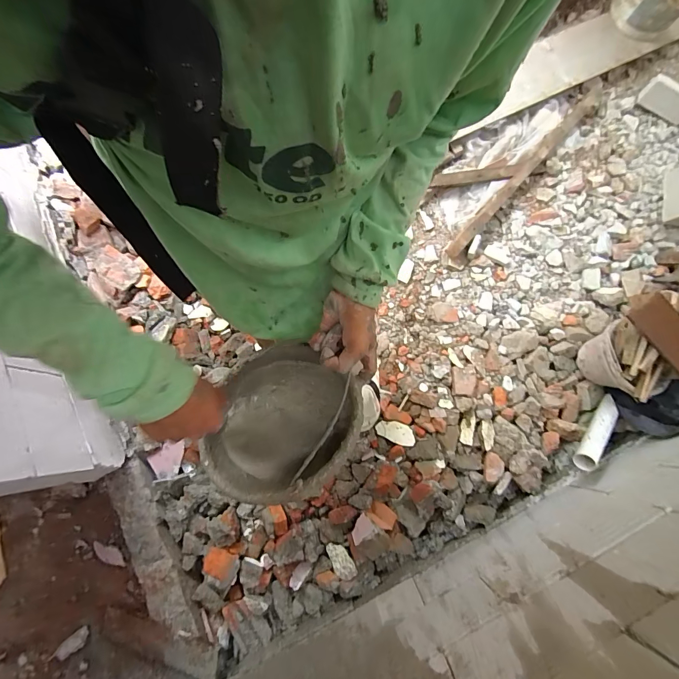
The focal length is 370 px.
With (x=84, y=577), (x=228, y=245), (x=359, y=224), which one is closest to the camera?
(x=228, y=245)

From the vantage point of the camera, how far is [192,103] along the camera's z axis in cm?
16.6

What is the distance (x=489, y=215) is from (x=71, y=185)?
66.47 inches

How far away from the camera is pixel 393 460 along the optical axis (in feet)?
4.21

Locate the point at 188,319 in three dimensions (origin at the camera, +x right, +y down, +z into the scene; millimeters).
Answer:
(-582, -75, 1413)

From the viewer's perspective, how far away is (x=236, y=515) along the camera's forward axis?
126.1 cm

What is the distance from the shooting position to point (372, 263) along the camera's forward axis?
0.42 m

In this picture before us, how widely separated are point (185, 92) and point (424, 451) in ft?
4.17

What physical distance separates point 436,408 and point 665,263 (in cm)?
101.9

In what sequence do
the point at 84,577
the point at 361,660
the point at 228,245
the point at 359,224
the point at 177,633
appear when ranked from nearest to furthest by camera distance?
the point at 228,245 → the point at 359,224 → the point at 361,660 → the point at 177,633 → the point at 84,577

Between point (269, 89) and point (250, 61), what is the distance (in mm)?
15

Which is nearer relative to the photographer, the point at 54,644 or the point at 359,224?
the point at 359,224

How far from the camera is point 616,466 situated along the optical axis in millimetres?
1147

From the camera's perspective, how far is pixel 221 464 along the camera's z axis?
568 millimetres

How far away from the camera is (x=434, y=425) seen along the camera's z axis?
1302 millimetres

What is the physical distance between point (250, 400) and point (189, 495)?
0.88 metres

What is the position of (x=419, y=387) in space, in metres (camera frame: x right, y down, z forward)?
(0.290, 0.174, 1.334)

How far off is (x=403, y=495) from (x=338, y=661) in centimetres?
48.7

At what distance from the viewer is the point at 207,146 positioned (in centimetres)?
18.4

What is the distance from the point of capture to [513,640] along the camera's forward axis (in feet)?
2.28

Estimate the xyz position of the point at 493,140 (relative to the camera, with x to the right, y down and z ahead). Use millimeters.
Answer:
(624, -805, 1487)

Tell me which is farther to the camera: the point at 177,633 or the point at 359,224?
the point at 177,633

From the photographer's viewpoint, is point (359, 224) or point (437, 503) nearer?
point (359, 224)
